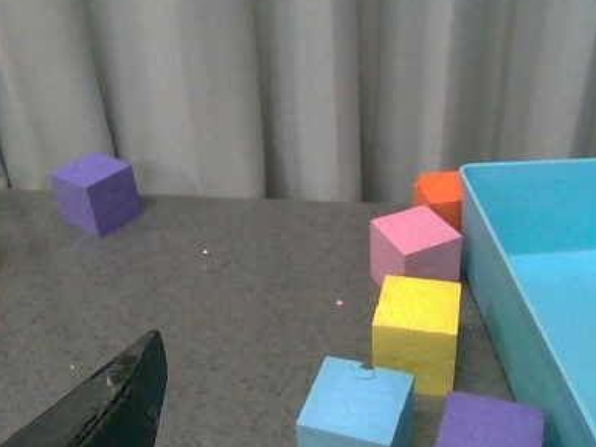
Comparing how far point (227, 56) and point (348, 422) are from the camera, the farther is point (227, 56).
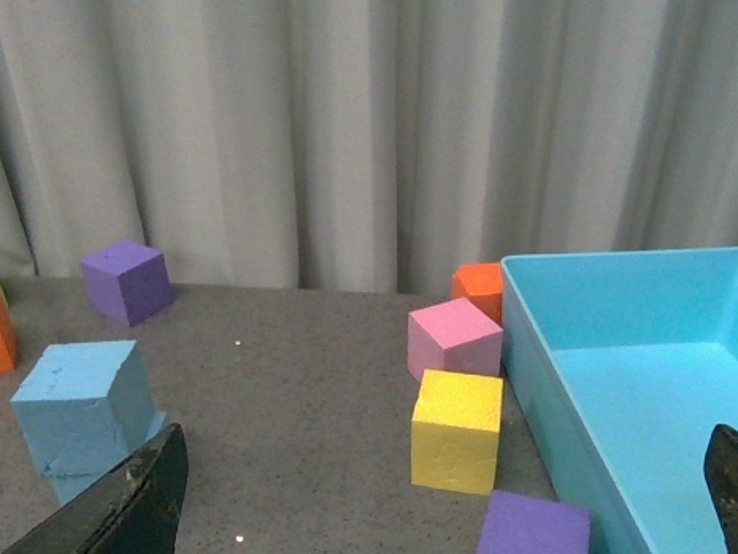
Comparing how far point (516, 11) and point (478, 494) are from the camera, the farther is point (516, 11).
